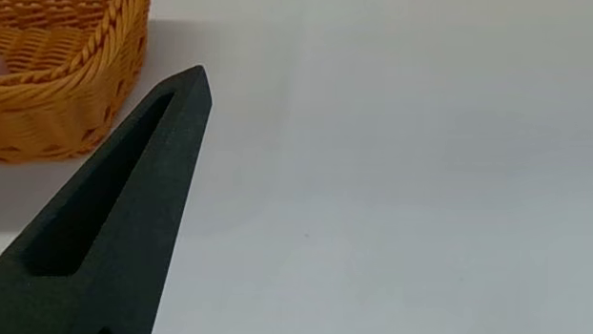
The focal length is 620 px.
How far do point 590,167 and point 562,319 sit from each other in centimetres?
9.9

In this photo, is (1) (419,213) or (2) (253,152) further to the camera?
(2) (253,152)

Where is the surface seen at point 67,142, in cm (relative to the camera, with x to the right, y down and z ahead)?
(-12.2, -1.4, 35.5)

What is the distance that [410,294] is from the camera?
0.940 feet

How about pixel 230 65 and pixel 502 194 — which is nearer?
pixel 502 194

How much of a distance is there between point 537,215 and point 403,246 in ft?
0.24

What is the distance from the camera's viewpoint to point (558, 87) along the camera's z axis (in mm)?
371

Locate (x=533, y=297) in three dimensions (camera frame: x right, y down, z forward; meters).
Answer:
(0.109, 0.060, 0.277)

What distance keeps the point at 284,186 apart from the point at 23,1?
0.25 m

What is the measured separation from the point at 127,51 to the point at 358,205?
0.530ft

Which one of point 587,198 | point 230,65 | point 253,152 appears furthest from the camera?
point 230,65

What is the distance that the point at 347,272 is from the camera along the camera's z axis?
0.30 meters

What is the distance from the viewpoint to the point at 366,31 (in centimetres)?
43.1

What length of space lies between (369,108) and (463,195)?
86mm

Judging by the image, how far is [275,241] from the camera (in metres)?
0.32

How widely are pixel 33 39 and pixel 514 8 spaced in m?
0.35

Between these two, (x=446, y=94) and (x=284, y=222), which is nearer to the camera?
(x=284, y=222)

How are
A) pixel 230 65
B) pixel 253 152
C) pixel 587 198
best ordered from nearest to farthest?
pixel 587 198 → pixel 253 152 → pixel 230 65

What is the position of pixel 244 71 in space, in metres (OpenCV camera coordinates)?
(-0.033, -0.064, 0.411)

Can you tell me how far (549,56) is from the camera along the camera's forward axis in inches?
15.49

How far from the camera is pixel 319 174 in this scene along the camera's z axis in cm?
34.3

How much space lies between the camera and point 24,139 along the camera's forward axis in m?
0.35

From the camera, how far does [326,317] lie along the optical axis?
0.28m
